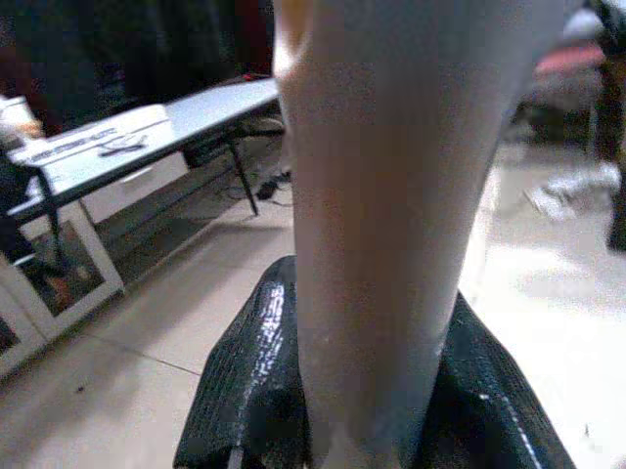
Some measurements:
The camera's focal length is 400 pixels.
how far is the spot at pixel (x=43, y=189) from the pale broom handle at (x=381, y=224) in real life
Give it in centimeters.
About 83.4 centimetres apart.
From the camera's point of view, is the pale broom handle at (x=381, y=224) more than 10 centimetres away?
No.
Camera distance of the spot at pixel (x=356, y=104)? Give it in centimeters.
Its depth is about 4.6 centimetres.
